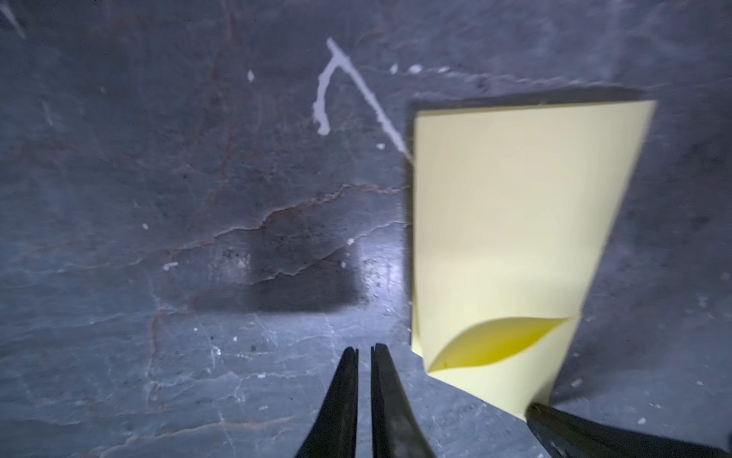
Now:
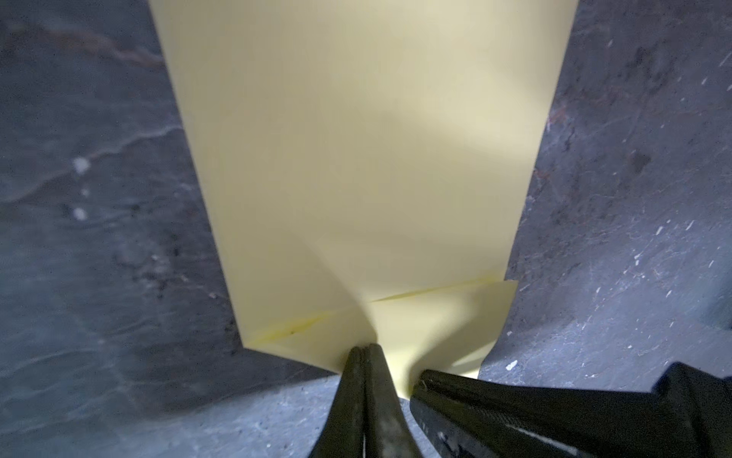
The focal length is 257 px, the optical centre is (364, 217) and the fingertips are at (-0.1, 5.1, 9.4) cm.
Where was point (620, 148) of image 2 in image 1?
[680, 212]
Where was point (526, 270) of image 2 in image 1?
[593, 305]
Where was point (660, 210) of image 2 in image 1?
[722, 258]
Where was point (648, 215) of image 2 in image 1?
[710, 263]
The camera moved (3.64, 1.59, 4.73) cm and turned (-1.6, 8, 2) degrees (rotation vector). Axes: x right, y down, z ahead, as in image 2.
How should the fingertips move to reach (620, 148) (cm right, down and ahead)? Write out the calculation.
Same point in image 1: (680, 212)
Lens distortion: small
Without the rotation = (680, 212) rotated by (1.6, -8, -2) degrees = (603, 197)
Disparity in y = 197 − 148 = 49 px
Pixels from centre = 197 − 217 = -20 px
Depth = (focal length × move down − pixels from centre × move ahead) / disparity = (257 × 1.59 − (-20) × 4.73) / 49 = (408.63 − (-94.6)) / 49 = 503.23 / 49 = 10.3 cm
Right of the camera ≈ 10.3 cm
Down from the camera ≈ -2.6 cm
Offset = (right, down, depth) − fingertips = (10.3, -2.6, 10.3) − (-0.1, 5.1, 9.4) = (10.4, -7.7, 0.9) cm
Is that point where the fingertips would close? no
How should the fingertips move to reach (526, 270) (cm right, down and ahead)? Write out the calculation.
Same point in image 1: (593, 305)
Lens distortion: small, but non-square pixels can throw off triangulation
Depth by eye ≈ 11.5 cm
Right of the camera = (x − centre x) × depth / focal length = (526 − 364) × 11.5 / 257 = 7.2 cm
Down from the camera = (y − centre y) × depth / focal length = (270 − 217) × 11.5 / 257 = 2.4 cm
Offset = (right, down, depth) − fingertips = (7.2, 2.4, 11.5) − (-0.1, 5.1, 9.4) = (7.3, -2.7, 2.1) cm
Is that point where the fingertips would close? no
